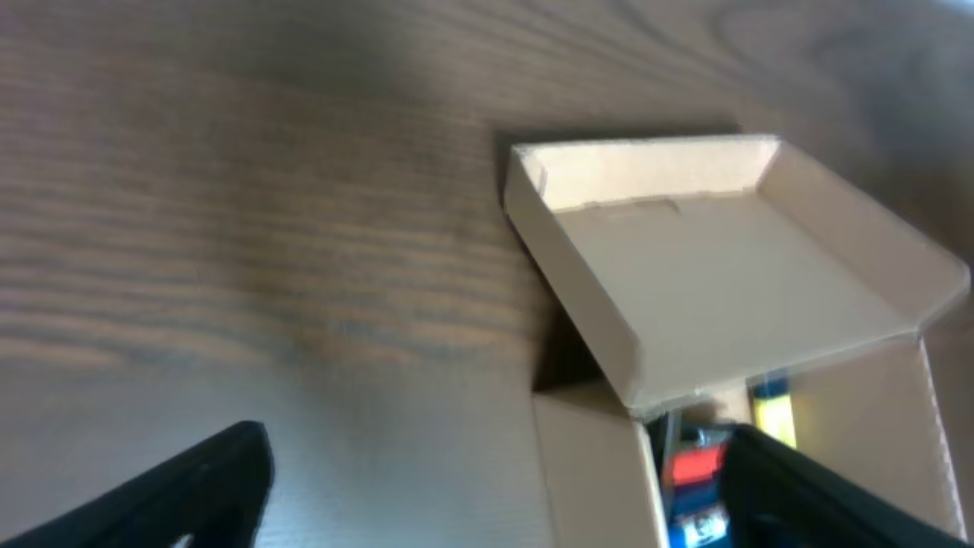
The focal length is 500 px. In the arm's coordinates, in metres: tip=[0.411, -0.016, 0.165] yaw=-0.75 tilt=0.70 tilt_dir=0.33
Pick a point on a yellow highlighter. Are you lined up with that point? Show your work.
Yellow highlighter: pixel (769, 395)
Going straight down, the gripper lands at: (364, 388)
Error right in the picture ≈ 0.267 m
Error up in the picture ≈ -0.009 m
Picture right, in the arm's axes = (cos(yaw), sin(yaw)) = (cos(-0.75), sin(-0.75)) = (0.732, -0.682)
Picture up, in the arm's axes = (-sin(yaw), cos(yaw)) = (0.682, 0.732)
Move = error right * picture right + error up * picture up = 0.267 * (0.732, -0.682) + (-0.009) * (0.682, 0.732) = (0.189, -0.189) m
New position = tip + move = (0.411, -0.016) + (0.189, -0.189) = (0.600, -0.205) m
Length of the move = sqrt(0.189^2 + (-0.189)^2) = 0.267 m
Lined up (within 0.02 m)? 0.267 >= 0.02, so no
